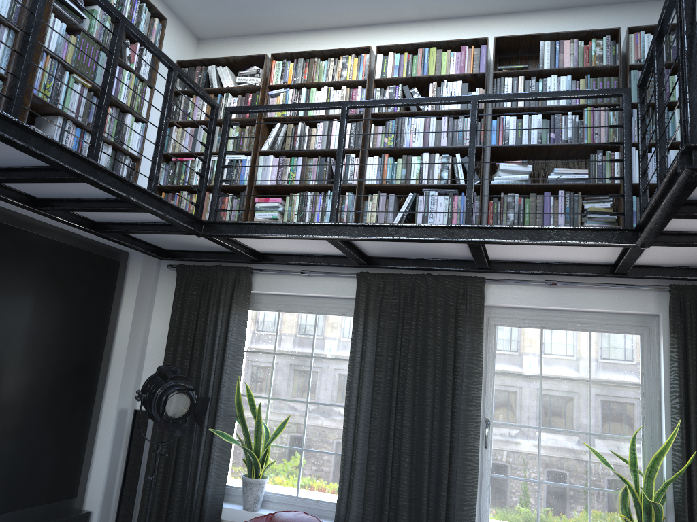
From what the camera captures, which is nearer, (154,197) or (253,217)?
(154,197)

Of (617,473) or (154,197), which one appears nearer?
(154,197)

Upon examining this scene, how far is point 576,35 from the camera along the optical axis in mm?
4316

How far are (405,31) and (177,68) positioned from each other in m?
2.12

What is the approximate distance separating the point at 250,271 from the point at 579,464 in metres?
2.72

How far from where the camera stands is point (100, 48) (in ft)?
13.1

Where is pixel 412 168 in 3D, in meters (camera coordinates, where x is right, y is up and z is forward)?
(0.47, 0.50, 4.40)

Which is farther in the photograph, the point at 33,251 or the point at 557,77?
the point at 557,77

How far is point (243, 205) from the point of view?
4.72 metres

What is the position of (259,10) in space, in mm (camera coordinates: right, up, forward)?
(-745, 1902, 5060)

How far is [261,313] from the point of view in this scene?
16.1ft

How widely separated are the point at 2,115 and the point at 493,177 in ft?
10.1

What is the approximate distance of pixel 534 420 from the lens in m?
4.12

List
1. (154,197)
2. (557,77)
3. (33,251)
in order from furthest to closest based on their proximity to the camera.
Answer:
1. (557,77)
2. (33,251)
3. (154,197)

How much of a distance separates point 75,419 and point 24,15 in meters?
2.76

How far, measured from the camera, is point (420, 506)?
3941mm

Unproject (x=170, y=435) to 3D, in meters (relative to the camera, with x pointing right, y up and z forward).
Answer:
(-1.36, -1.51, 4.59)

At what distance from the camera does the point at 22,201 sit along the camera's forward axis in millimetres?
3664

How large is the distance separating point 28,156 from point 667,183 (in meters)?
2.94

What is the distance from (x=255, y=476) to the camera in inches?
173

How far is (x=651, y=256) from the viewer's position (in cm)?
372

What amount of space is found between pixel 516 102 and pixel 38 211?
3.28 m

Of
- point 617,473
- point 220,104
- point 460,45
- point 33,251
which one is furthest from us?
point 220,104
